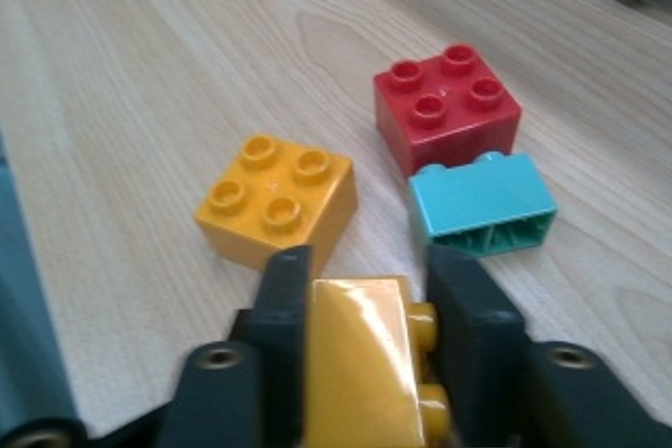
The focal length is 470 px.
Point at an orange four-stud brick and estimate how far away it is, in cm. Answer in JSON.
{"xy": [274, 199], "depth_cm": 11.4}
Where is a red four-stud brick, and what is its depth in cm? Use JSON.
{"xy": [446, 103], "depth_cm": 12.6}
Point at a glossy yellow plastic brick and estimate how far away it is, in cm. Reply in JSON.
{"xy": [363, 370], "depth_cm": 7.6}
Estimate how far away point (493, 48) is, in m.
0.165
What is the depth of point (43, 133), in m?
0.177
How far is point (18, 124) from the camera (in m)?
0.182
